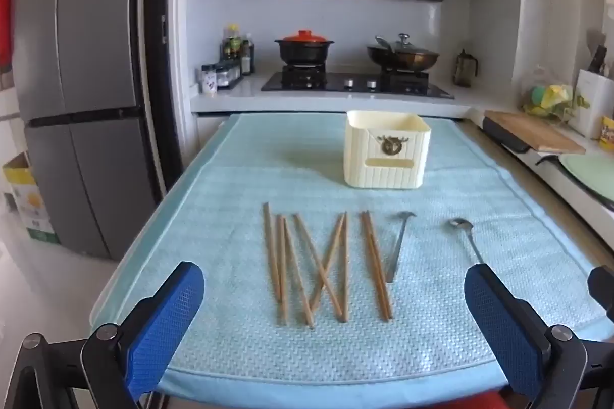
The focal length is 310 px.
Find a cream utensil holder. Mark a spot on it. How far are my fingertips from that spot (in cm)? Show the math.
Where the fingertips would meet: at (331, 258), depth ≈ 13.1 cm
Cream utensil holder: at (386, 146), depth ≈ 58.4 cm
Ahead = object depth - fingertip depth = 58.4 - 13.1 = 45.3 cm
Right of the fingertips ≈ 10.3 cm
Down from the fingertips ≈ -9.2 cm
Total distance = √(ahead² + right² + down²) = √(45.3² + 10.3² + (-9.2)²) = 47.4 cm
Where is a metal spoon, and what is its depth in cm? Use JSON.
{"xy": [462, 224], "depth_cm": 52.3}
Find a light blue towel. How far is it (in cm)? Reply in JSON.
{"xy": [235, 358], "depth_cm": 28.4}
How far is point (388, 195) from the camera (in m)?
0.60
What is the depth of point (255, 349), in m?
0.30
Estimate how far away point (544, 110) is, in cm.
98.9
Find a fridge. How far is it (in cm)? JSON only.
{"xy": [95, 66], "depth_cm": 87.3}
